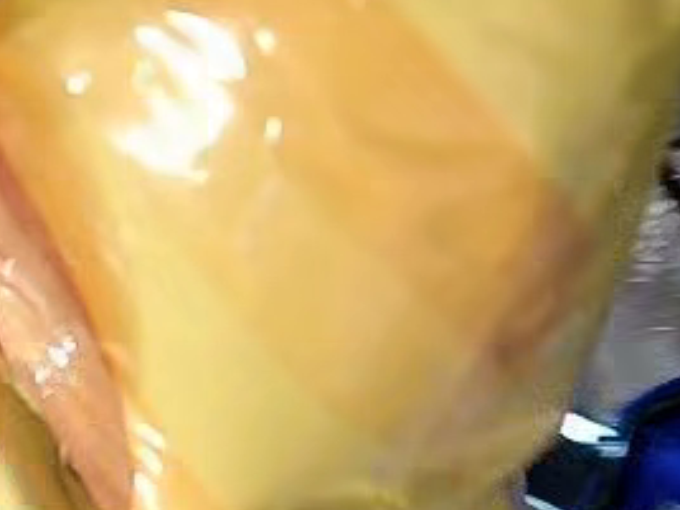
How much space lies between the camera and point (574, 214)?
0.079m

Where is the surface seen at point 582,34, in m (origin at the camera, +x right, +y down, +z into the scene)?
(0.020, -0.019, 0.071)

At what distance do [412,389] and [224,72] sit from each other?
35mm

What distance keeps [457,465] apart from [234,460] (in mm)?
24

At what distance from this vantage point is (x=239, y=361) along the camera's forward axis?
0.249 ft

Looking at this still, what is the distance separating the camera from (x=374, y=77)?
0.069 metres

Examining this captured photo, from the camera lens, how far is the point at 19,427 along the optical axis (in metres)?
0.091

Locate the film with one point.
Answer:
[336,168]

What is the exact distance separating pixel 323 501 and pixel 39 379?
3.2cm

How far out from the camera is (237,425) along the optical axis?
78mm

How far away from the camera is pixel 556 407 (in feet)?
0.312

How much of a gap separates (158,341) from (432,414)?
27 mm

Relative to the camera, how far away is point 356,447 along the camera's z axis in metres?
0.081

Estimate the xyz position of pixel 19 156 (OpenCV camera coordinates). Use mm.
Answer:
(-31, -10, 74)

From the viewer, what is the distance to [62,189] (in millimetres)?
73
